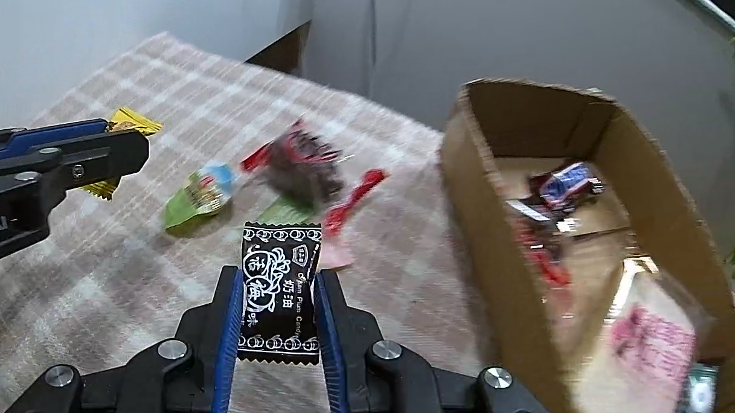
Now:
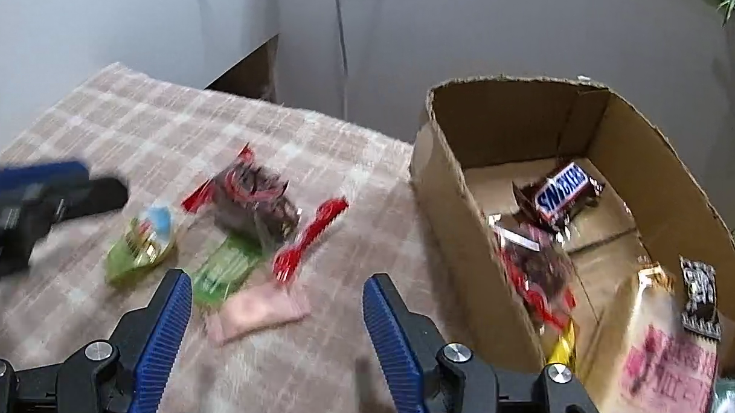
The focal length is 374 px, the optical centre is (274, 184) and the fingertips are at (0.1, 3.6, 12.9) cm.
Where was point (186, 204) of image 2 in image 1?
[245, 163]
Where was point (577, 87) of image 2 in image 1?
[585, 98]
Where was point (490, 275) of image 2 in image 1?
[506, 248]
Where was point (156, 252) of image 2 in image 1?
[218, 202]
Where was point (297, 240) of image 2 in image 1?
[345, 200]
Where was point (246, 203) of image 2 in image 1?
[303, 165]
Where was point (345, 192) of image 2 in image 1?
[383, 166]
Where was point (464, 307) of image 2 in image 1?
[480, 274]
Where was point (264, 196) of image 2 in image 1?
[319, 161]
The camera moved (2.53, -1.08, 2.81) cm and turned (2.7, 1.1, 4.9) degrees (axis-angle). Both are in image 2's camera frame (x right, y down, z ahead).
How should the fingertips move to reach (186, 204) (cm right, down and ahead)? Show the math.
In image 1: (245, 163)
Lens distortion: small
With the camera's turn undone = (245, 163) rotated by (-2.7, -1.1, -4.9) degrees = (237, 183)
Disparity in x = 237 - 186 = 51 px
Pixels from centre = 237 - 274 = -37 px
Depth = (focal length * move right - pixels from centre * move ahead) / disparity = (374 * 2.53 - (-37) * 2.81) / 51 = (946.22 - (-103.97)) / 51 = 1050.19 / 51 = 20.6 cm
Right of the camera = (x - centre x) * depth / focal length = (186 - 274) * 20.6 / 374 = -4.8 cm
Down from the camera = (y - centre y) * depth / focal length = (204 - 184) * 20.6 / 374 = 1.1 cm
Offset = (right, down, depth) - fingertips = (-4.8, 1.1, 20.6) - (0.1, 3.6, 12.9) = (-4.9, -2.5, 7.7) cm
Between the fingers? no
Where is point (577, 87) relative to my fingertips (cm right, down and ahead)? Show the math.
In image 1: (585, 98)
Lens distortion: too large to triangulate
Depth by eye: about 17.8 cm
Right of the camera: about 19.8 cm
Down from the camera: about -6.3 cm
Offset = (right, down, depth) - fingertips = (19.8, -6.3, 17.8) - (0.1, 3.6, 12.9) = (19.7, -9.9, 4.9) cm
Between the fingers? no
